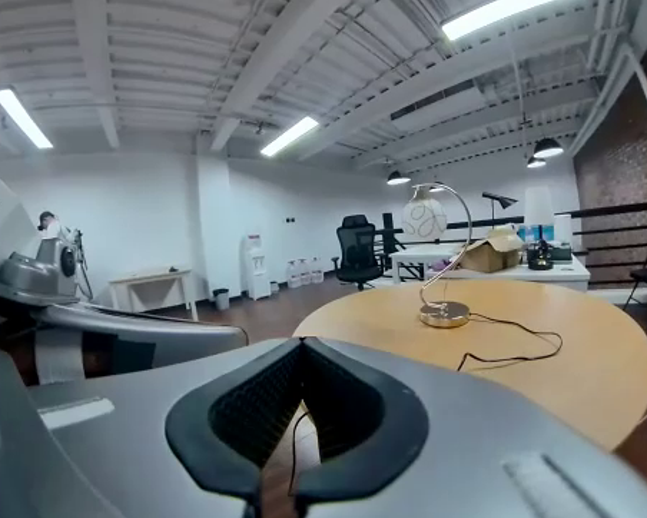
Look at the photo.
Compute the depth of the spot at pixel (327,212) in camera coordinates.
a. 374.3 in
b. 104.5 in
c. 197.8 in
c. 197.8 in
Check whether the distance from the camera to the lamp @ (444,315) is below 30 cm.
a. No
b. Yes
a. No
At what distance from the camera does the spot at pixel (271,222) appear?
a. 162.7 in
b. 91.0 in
a. 162.7 in
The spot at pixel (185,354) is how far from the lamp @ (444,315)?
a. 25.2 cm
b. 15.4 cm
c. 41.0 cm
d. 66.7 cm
d. 66.7 cm
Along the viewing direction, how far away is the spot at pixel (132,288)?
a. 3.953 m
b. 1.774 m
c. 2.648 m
c. 2.648 m
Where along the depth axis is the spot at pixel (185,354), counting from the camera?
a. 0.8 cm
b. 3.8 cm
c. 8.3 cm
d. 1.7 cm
c. 8.3 cm
